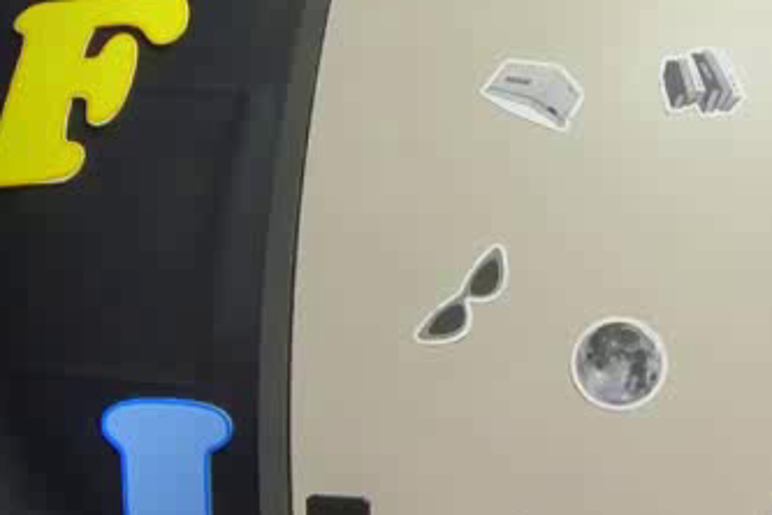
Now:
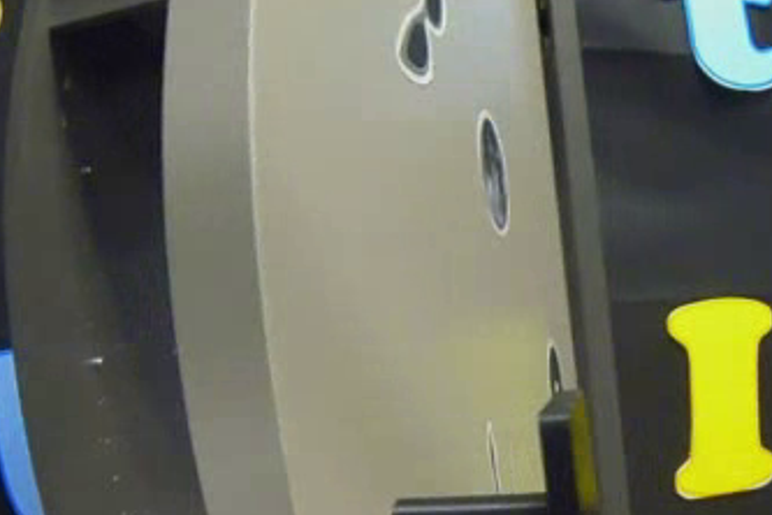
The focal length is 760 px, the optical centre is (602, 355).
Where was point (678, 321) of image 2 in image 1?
out of view
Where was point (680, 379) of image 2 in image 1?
out of view
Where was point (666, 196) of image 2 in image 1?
out of view
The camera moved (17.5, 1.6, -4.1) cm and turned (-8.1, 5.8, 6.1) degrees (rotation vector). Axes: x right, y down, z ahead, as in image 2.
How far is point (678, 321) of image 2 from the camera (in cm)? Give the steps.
Match in image 1: out of view, so can't triangulate
Depth by eye: about 99.6 cm
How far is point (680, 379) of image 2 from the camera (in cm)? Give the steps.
Match in image 1: out of view, so can't triangulate
Depth by eye: about 100.4 cm
